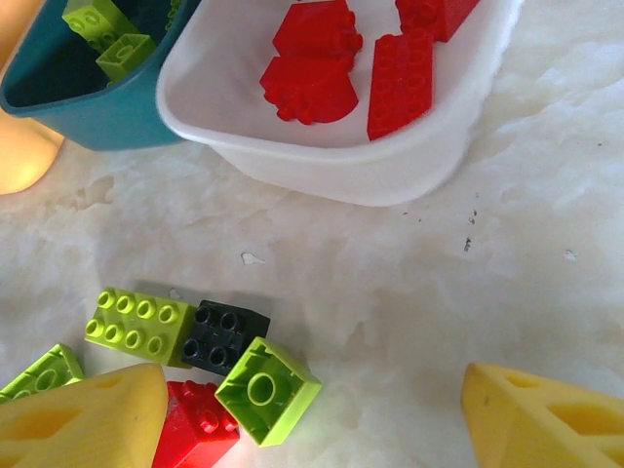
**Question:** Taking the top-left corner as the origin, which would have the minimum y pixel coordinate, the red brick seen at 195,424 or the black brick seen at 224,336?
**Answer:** The black brick

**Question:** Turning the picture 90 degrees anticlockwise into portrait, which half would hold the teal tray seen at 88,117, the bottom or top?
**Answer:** Bottom

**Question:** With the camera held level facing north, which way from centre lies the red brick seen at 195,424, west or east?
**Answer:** West

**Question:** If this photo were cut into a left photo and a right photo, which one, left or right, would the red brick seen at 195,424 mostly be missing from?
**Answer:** Right

